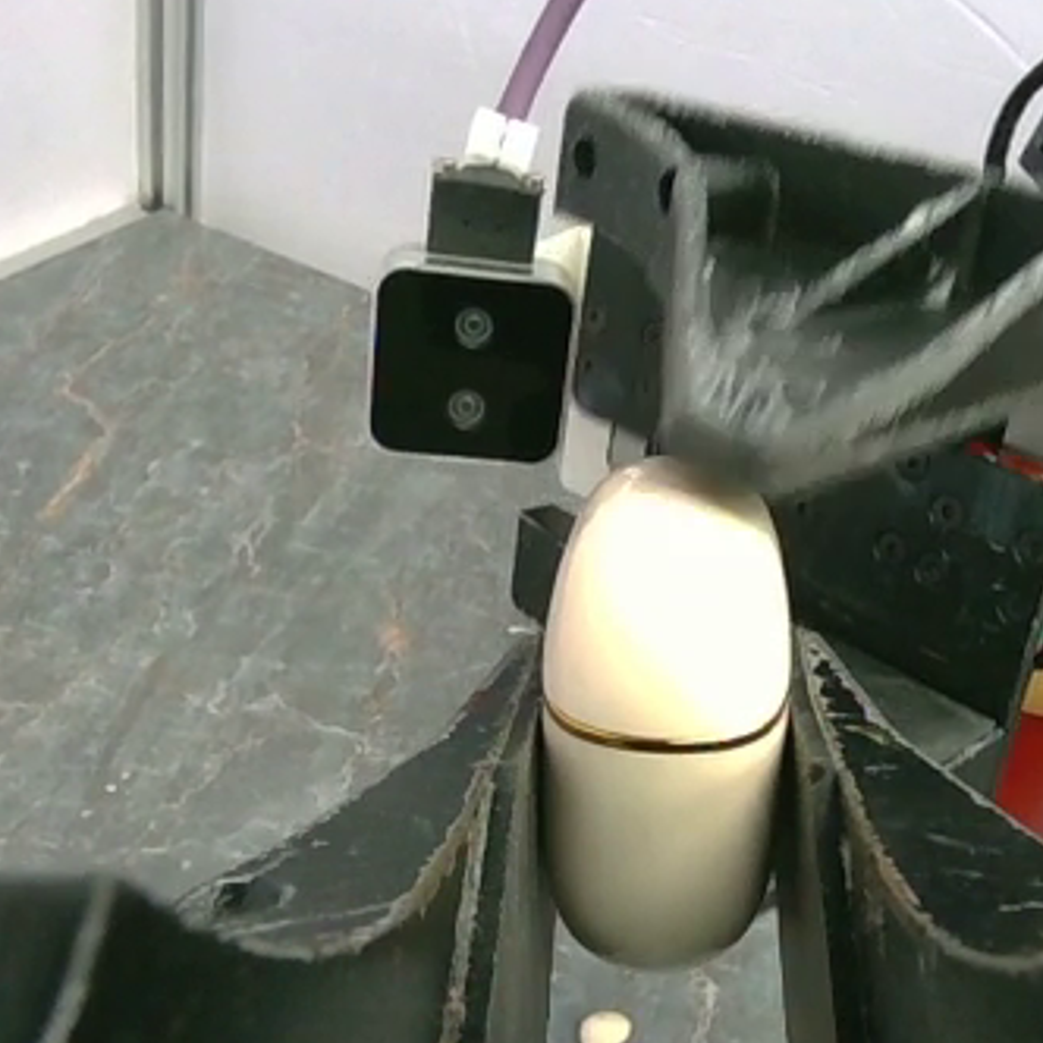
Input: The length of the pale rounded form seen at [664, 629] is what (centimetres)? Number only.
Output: 4.9
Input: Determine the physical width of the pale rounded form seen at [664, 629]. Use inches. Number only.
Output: 0.8
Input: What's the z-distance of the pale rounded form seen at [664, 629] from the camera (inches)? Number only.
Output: 4.3
